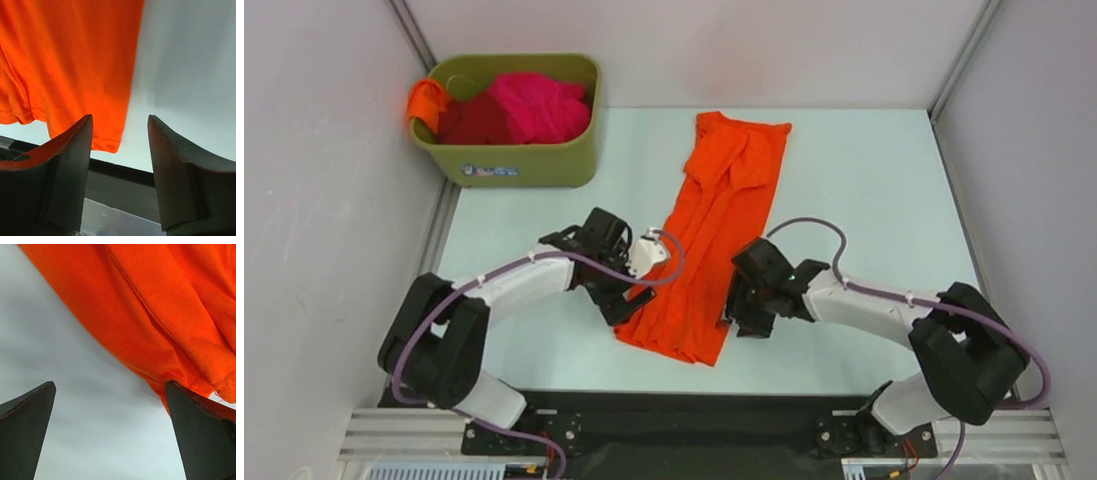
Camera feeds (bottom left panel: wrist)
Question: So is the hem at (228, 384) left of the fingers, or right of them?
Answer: right

